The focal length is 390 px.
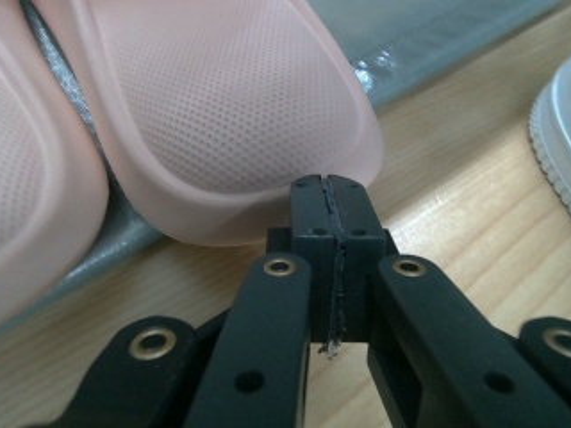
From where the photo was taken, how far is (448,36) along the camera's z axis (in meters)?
0.187

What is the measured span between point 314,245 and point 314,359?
0.190 feet

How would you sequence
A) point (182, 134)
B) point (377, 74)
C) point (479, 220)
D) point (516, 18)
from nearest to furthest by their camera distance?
point (182, 134) → point (479, 220) → point (377, 74) → point (516, 18)

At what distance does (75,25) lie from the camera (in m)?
0.138

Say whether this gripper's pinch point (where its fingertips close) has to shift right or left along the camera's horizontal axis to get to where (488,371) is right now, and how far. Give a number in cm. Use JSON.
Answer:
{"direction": "right", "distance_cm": 1.8}

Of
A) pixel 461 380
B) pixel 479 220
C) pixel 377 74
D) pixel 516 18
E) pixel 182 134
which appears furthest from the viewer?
pixel 516 18

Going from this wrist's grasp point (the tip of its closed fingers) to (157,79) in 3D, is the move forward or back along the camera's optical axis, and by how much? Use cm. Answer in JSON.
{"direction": "forward", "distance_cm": 1.9}

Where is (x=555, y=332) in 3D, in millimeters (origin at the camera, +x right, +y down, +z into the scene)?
(42, 18, 58)

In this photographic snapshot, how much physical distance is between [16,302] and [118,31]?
9.4 centimetres

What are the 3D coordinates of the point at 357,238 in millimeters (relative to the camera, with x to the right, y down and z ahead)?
(15, 5, 79)

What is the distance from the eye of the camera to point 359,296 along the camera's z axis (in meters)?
0.081

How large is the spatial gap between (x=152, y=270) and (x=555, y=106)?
0.543ft

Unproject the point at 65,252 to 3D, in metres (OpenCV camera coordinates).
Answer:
(-0.062, 0.011, 0.111)

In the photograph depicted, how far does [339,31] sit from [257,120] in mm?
101

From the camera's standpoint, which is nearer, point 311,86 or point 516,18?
point 311,86

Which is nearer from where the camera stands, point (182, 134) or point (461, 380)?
point (461, 380)

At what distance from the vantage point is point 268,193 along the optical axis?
10.6cm

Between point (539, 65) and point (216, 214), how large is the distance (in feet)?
0.598

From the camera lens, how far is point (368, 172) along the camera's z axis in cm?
11.9

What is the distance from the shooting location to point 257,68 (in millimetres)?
129

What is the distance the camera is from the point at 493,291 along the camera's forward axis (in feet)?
0.440

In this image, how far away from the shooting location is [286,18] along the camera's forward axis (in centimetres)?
13.9

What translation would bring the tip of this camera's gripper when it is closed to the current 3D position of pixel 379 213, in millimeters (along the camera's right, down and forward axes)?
(28, 4, 39)

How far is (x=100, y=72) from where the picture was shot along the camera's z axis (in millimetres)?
130

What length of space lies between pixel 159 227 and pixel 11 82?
6.7 centimetres

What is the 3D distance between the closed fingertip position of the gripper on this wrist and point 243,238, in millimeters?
24
